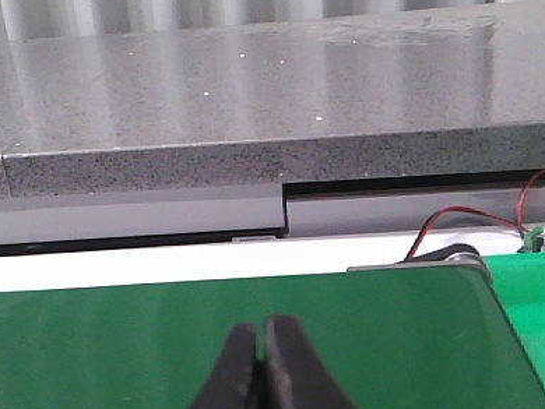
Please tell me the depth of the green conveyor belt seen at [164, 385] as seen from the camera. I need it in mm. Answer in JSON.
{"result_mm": 319}

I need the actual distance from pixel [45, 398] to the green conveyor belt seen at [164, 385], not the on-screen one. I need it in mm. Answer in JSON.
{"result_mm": 54}

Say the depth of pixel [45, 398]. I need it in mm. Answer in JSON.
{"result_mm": 316}

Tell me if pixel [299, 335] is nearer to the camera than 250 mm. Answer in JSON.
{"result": true}

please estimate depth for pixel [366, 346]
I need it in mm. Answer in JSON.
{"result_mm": 334}

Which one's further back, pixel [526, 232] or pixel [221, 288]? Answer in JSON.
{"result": "pixel [526, 232]"}

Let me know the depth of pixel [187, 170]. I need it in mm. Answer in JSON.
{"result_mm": 557}

